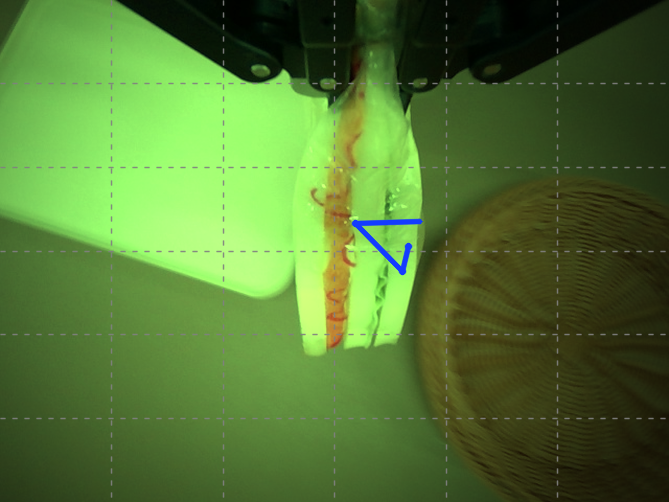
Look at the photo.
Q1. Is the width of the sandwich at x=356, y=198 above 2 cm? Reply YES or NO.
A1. YES.

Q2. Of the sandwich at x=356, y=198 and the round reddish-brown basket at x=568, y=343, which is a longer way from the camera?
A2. The round reddish-brown basket.

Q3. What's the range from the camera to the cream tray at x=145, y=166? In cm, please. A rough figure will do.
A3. 42 cm.

